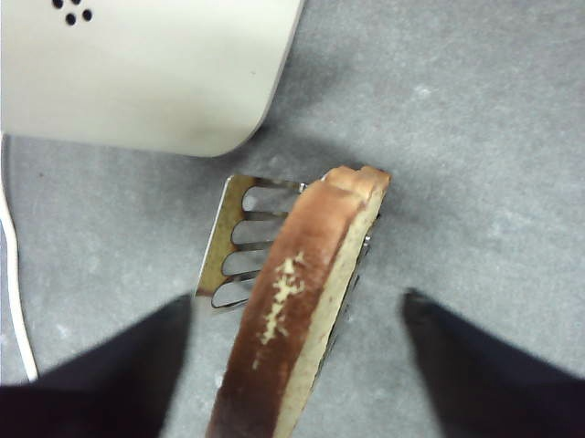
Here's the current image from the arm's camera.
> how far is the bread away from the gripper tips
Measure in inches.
1.1 in
